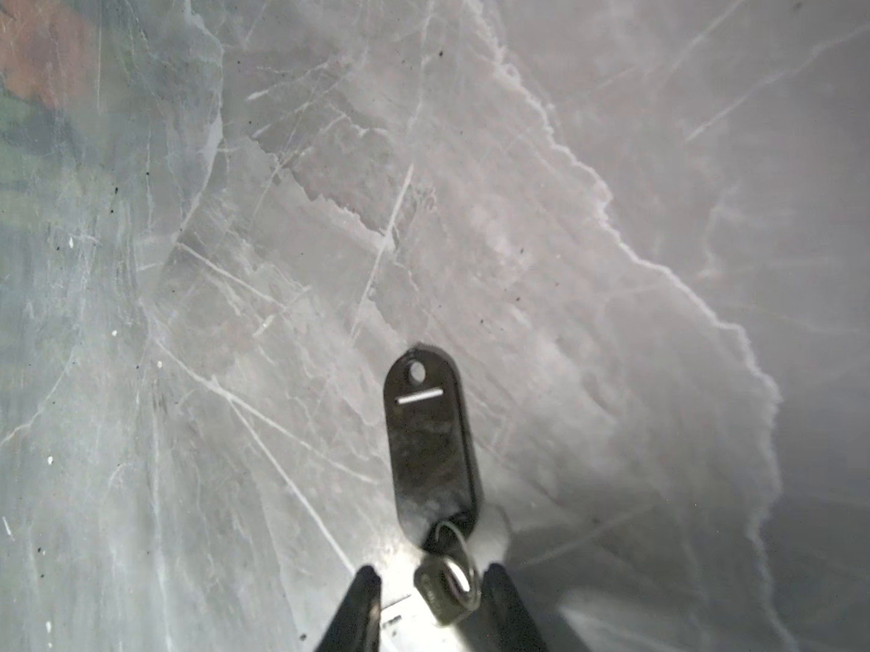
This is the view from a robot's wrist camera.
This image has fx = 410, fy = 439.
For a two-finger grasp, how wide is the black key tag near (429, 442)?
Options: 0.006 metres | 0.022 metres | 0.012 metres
0.022 metres
